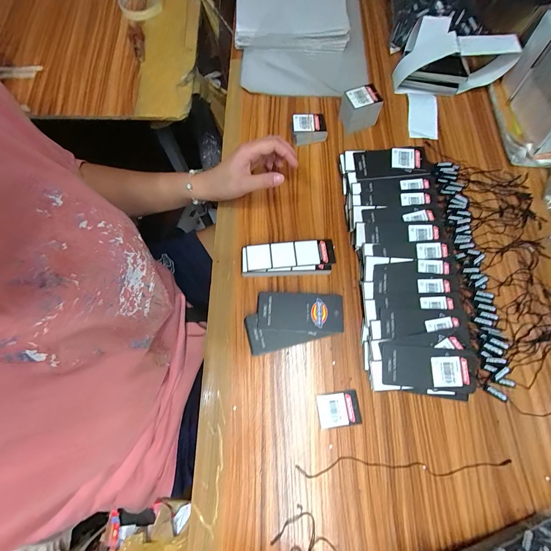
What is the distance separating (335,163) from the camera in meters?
0.423

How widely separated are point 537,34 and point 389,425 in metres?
0.616

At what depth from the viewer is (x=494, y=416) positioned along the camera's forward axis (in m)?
0.320

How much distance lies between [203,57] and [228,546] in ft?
3.205

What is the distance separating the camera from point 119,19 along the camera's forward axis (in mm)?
521

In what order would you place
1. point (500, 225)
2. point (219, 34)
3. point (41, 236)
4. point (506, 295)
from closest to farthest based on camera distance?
point (41, 236), point (506, 295), point (500, 225), point (219, 34)

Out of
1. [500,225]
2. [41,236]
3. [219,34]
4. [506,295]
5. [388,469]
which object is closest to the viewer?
[41,236]

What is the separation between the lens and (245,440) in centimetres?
30.8

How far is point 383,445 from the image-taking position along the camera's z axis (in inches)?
12.21

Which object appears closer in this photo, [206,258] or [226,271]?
[226,271]

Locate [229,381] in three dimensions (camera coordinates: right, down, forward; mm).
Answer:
(-58, 132, 330)

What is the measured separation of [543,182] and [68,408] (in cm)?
66.4

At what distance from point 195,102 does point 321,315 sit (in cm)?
45.1

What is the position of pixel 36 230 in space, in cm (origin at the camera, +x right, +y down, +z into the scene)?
(-17.7, -3.3, 19.5)

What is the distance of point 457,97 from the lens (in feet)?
1.609

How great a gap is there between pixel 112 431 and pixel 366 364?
27.6 cm

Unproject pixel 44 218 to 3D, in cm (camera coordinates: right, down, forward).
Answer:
(-17.7, -4.3, 20.2)

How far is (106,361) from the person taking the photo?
0.657 feet

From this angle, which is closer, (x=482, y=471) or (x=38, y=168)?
(x=38, y=168)

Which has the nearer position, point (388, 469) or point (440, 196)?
point (388, 469)

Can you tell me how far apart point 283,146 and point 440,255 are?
0.254 m

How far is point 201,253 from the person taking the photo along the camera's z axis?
465 mm

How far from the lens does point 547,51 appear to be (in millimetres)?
400
